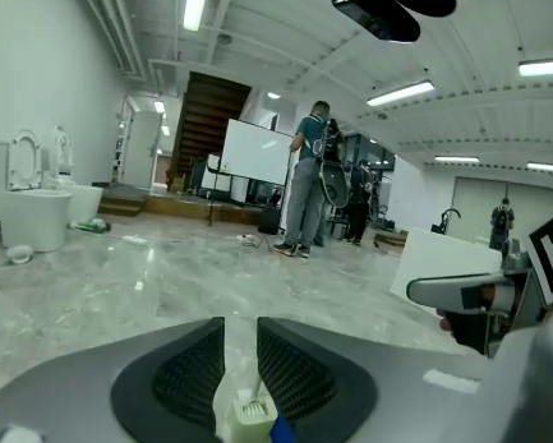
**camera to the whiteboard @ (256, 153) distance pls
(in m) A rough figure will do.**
2.98m from the camera.

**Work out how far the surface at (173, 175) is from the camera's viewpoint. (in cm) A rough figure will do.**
The surface at (173, 175) sits about 435cm away.

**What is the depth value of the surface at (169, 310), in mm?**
Roughly 695mm.

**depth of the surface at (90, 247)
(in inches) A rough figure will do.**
Roughly 39in.

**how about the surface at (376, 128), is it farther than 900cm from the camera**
No.

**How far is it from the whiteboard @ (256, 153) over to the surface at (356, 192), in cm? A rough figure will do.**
They're about 191cm apart.

